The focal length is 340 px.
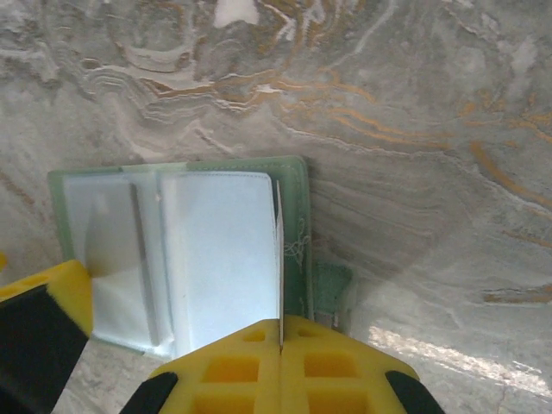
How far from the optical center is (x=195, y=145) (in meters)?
0.155

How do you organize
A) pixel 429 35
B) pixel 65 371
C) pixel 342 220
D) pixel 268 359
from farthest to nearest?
pixel 65 371 → pixel 342 220 → pixel 429 35 → pixel 268 359

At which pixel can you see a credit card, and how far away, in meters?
(281, 259), 0.124 meters

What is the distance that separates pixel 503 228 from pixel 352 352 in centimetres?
6.8

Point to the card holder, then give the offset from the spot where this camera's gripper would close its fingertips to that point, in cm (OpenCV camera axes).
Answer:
(297, 233), offset (0.7, -2.5, 3.8)

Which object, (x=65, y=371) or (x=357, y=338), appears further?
(x=65, y=371)

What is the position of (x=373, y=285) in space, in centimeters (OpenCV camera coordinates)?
(3.6, 2.9, 12.5)

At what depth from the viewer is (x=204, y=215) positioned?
14.7 centimetres

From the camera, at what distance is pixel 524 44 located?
0.316 ft

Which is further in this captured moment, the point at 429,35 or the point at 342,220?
the point at 342,220

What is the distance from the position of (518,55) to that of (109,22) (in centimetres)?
18.0

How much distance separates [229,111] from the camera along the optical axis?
14.4 centimetres

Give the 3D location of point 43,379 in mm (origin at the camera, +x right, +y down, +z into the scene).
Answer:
(-103, 76, 147)

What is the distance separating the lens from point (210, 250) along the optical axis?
0.148 meters

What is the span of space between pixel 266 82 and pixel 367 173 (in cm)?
5.5

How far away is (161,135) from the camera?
0.535 ft

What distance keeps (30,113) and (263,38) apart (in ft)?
0.556

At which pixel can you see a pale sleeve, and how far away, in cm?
(220, 259), 14.6 cm

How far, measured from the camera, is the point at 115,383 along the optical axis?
204 mm

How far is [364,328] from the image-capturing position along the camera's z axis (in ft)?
0.422
